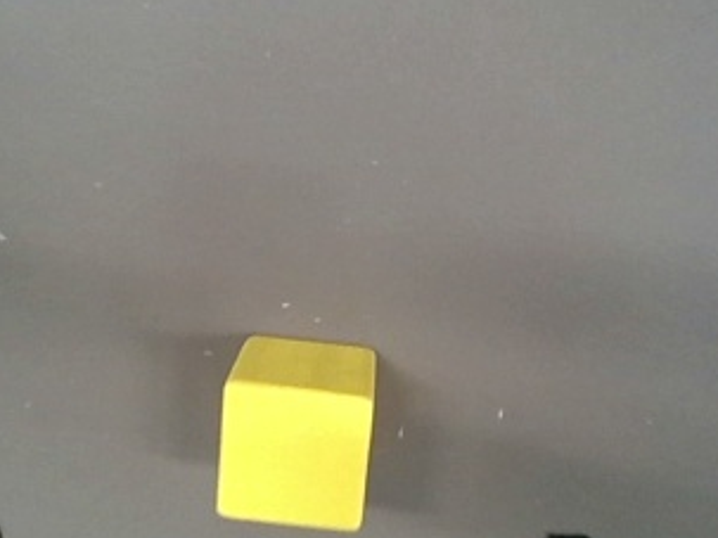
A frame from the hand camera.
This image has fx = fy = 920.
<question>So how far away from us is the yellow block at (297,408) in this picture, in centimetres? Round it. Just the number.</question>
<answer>30</answer>
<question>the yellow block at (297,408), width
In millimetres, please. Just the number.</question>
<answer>49</answer>
